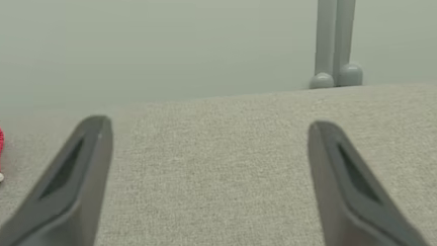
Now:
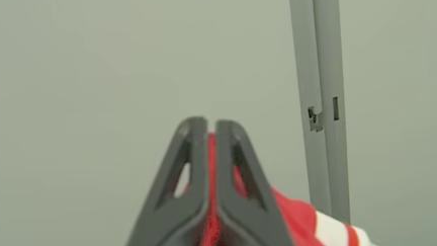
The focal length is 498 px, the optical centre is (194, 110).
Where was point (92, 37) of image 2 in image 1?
out of view
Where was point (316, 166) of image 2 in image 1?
out of view
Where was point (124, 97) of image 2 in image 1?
out of view
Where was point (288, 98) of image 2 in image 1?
out of view
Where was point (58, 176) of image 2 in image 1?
out of view
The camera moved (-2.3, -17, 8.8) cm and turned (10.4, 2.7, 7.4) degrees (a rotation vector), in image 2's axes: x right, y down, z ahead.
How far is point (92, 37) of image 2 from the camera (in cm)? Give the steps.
In image 1: out of view, so can't triangulate
Depth ≈ 55.6 cm
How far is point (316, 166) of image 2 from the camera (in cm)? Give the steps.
In image 1: out of view, so can't triangulate
Depth ≈ 67.0 cm
